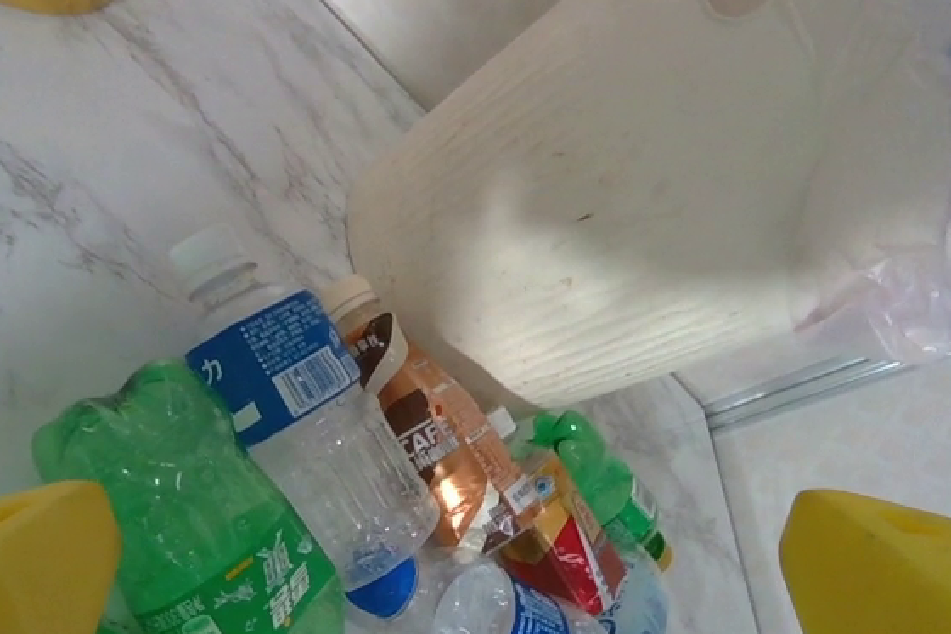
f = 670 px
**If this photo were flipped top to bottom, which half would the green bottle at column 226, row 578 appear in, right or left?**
left

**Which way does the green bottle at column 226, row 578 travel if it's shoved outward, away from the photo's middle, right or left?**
left

